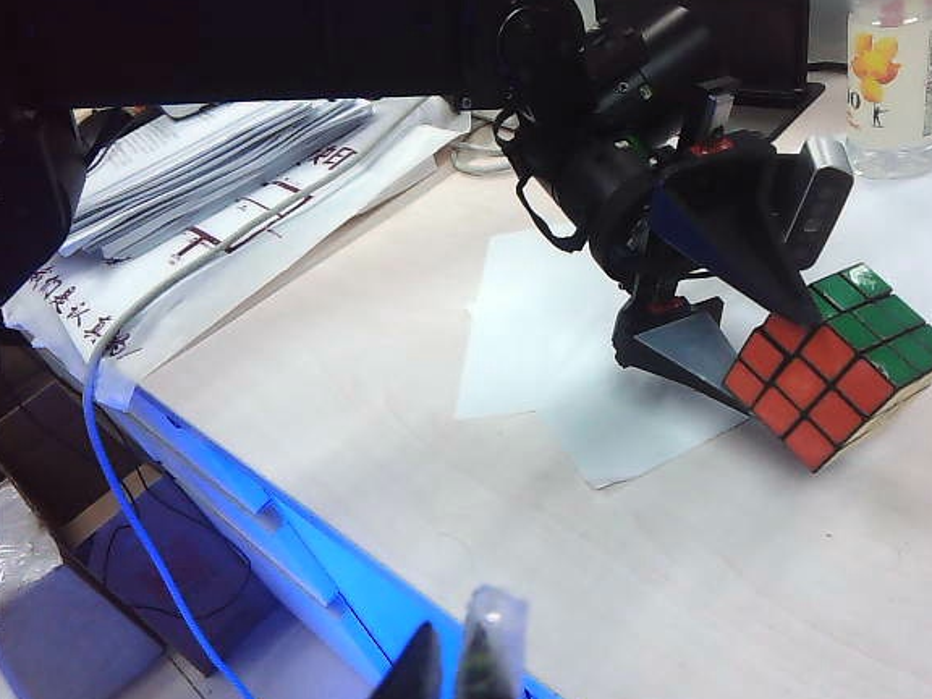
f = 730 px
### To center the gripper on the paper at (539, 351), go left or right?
right

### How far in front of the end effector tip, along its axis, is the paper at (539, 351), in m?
0.346 metres

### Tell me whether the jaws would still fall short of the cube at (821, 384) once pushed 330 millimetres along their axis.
nope

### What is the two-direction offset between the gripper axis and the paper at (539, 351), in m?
right 0.015 metres, down 0.173 metres

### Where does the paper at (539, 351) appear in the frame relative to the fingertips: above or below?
above

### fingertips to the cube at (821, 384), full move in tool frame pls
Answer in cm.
right 13.1 centimetres, down 9.3 centimetres, forward 19.5 centimetres

